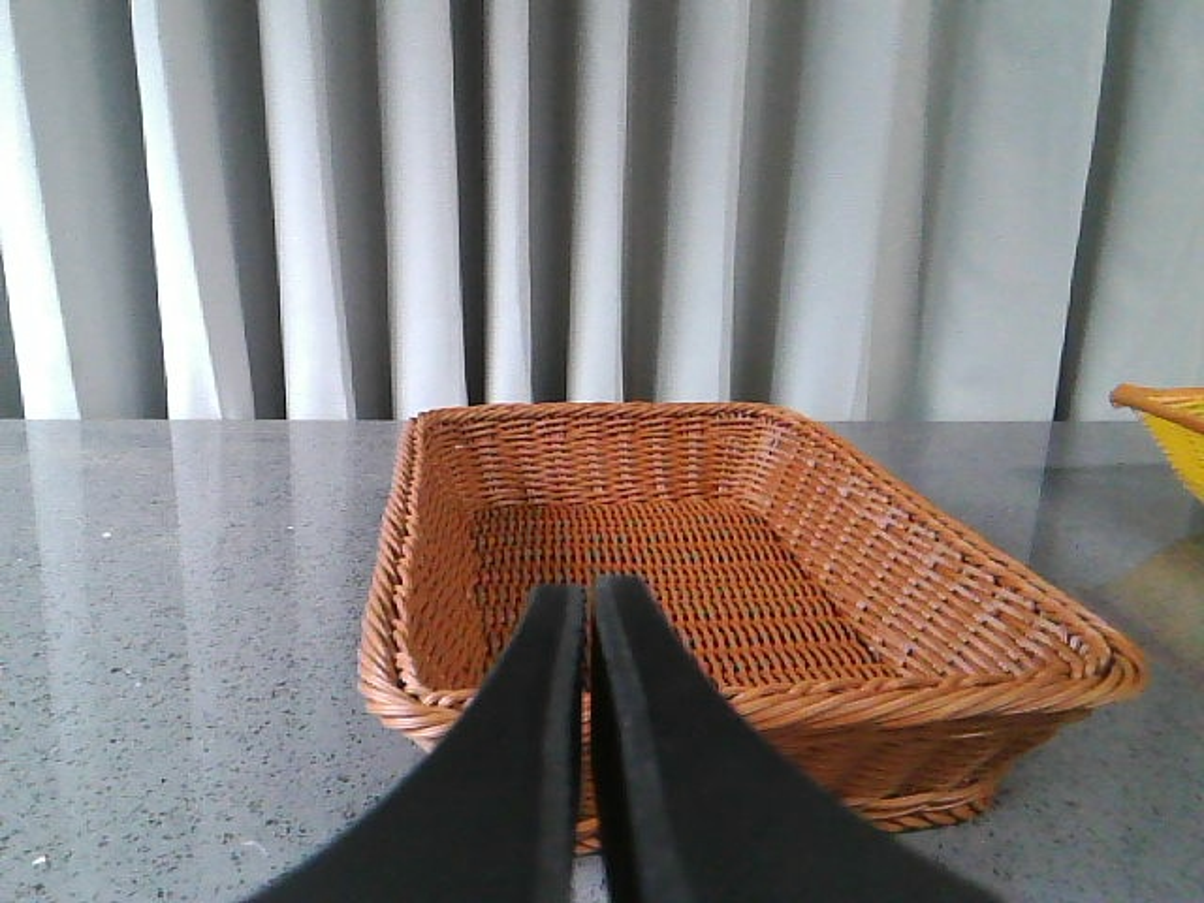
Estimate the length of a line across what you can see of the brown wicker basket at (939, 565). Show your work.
Physical span ≈ 26.4 cm
Opposite edges: (381, 538), (1146, 674)
Span in pixels = √((1146 − 381)² + (674 − 538)²) = 777 px
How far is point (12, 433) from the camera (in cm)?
70.3
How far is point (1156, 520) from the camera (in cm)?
59.6
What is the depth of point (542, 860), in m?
0.061
